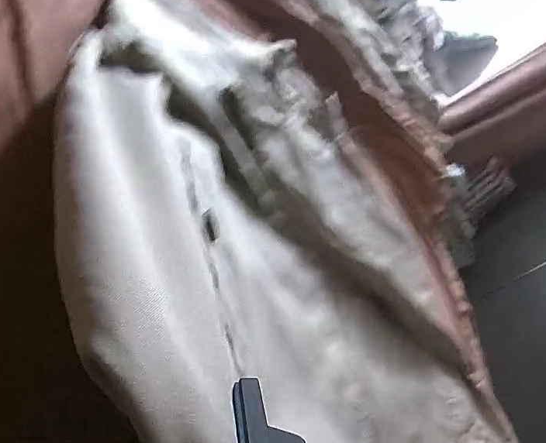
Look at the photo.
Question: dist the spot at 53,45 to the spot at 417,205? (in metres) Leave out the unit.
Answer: 0.87

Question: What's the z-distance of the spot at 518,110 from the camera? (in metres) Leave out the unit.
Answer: 1.77

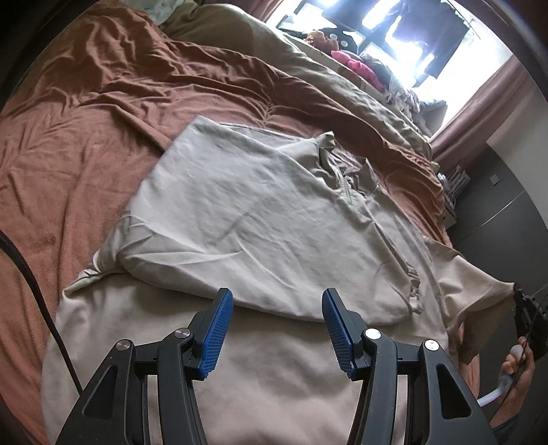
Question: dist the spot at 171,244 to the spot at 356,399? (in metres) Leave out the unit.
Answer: 0.25

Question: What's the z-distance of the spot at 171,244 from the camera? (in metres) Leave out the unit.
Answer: 0.17

